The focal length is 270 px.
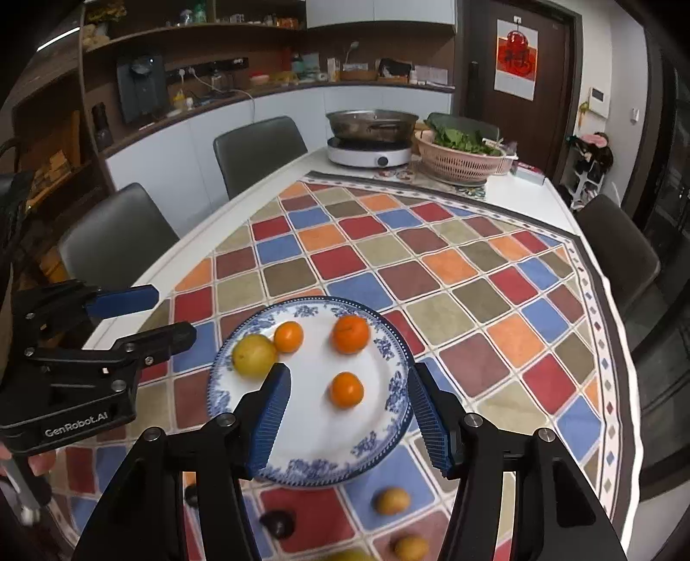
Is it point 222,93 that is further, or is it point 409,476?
point 222,93

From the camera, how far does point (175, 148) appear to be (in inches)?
29.65

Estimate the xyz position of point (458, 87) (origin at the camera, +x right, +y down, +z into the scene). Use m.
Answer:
(0.786, -1.514, 1.348)

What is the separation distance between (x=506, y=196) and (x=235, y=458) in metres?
0.76

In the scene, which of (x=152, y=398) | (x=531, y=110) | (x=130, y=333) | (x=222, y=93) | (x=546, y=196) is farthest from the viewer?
(x=531, y=110)

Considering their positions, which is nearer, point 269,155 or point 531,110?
point 269,155

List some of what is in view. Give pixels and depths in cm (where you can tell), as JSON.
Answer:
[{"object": "dark fruit", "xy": [278, 522]}, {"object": "blue-and-white plate", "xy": [393, 354], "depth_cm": 27.4}, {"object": "yellow pear", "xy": [253, 356], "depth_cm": 23.8}]

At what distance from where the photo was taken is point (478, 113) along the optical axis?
1.55 metres

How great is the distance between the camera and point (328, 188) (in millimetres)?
587

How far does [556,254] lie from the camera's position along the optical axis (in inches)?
16.27

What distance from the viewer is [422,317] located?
320 mm

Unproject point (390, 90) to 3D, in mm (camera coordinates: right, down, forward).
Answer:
(271, -1371, 1354)

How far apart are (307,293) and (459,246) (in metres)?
0.27

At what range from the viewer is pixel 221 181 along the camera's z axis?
1038 millimetres

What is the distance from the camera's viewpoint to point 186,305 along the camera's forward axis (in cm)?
34.7

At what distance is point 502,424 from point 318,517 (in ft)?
0.66

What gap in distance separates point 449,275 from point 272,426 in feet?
1.12

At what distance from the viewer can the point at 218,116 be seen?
86.5 centimetres
